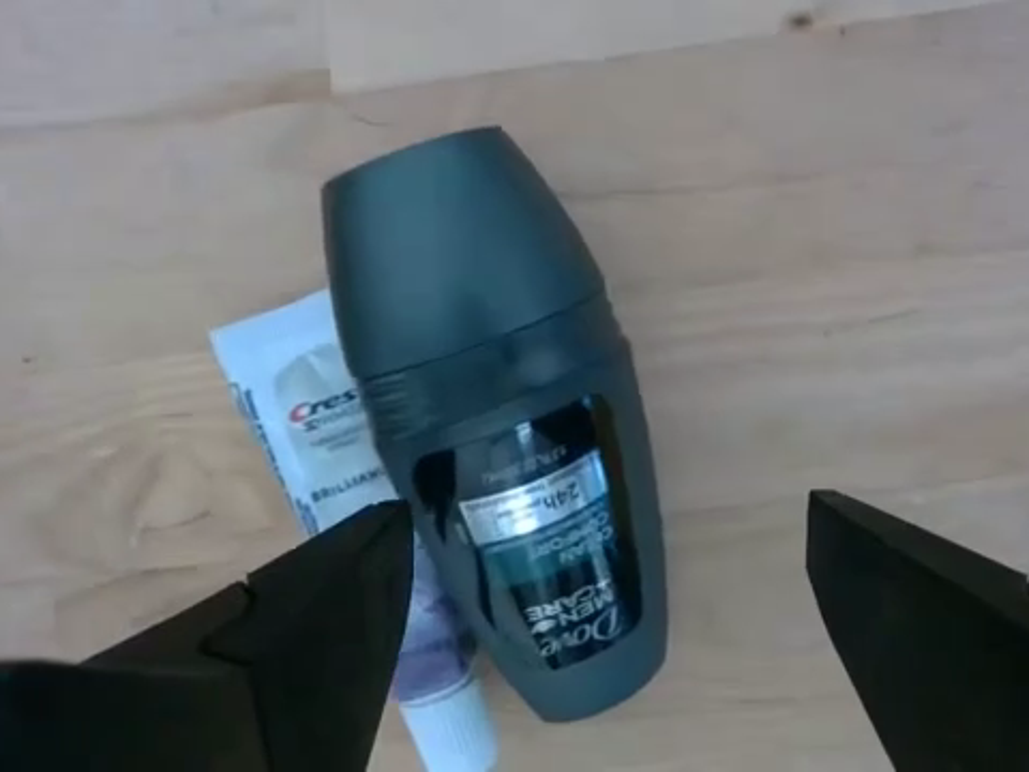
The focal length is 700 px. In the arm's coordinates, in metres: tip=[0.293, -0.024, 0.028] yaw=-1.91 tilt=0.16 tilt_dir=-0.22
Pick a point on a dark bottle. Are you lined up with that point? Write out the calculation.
Dark bottle: pixel (491, 408)
Where the gripper would land: (602, 498)
Offset right in the image ≈ -0.017 m
Offset up in the image ≈ 0.016 m
Image right, in the arm's axes = (cos(yaw), sin(yaw)) = (cos(-1.91), sin(-1.91)) = (-0.333, -0.943)
Image up, in the arm's axes = (-sin(yaw), cos(yaw)) = (0.943, -0.333)
Move = offset right × image right + offset up × image up = -0.017 × (-0.333, -0.943) + 0.016 × (0.943, -0.333) = (0.021, 0.011) m
New position = tip + move = (0.293, -0.024) + (0.021, 0.011) = (0.314, -0.013) m
Distance to move = √(0.021² + 0.011²) = 0.024 m
Lined up (within 0.02 m)? 0.024 ≥ 0.02, so no
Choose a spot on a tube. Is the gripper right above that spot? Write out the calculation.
Tube: pixel (333, 464)
Where the gripper would land: (602, 498)
Offset right in the image ≈ -0.052 m
Offset up in the image ≈ 0.000 m
Image right, in the arm's axes = (cos(yaw), sin(yaw)) = (cos(-1.91), sin(-1.91)) = (-0.333, -0.943)
Image up, in the arm's axes = (-sin(yaw), cos(yaw)) = (0.943, -0.333)
Move = offset right × image right + offset up × image up = -0.052 × (-0.333, -0.943) + 0.000 × (0.943, -0.333) = (0.017, 0.049) m
New position = tip + move = (0.293, -0.024) + (0.017, 0.049) = (0.310, 0.025) m
Distance to move = √(0.017² + 0.049²) = 0.052 m
Lined up (within 0.02 m)? 0.052 ≥ 0.02, so no
